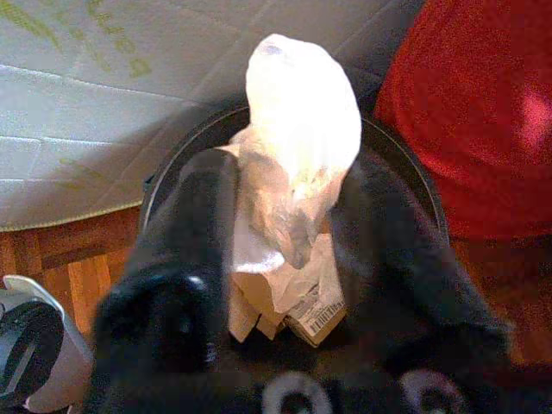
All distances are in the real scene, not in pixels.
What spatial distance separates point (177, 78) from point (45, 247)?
493mm

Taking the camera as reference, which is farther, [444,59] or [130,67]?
[130,67]

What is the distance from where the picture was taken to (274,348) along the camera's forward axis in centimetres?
41.3

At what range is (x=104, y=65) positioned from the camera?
0.846 feet

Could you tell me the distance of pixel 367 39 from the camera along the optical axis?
1.097ft

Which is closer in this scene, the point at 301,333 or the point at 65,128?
the point at 65,128

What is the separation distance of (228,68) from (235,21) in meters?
0.055

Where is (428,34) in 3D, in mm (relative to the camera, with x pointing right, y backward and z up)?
(98, -223, 107)

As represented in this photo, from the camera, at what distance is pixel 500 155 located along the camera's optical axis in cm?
26.7

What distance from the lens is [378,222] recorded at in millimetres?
63

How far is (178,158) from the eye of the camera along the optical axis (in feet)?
1.092

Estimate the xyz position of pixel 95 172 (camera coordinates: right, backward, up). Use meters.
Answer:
(-0.219, -0.430, 0.037)

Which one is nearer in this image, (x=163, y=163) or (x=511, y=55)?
(x=511, y=55)

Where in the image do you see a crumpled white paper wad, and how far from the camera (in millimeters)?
(297, 120), 81 millimeters

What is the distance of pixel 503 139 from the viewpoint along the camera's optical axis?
24.7 centimetres

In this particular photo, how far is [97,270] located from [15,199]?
8.27 inches

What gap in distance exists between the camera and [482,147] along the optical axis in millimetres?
266

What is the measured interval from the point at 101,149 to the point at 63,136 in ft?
0.158
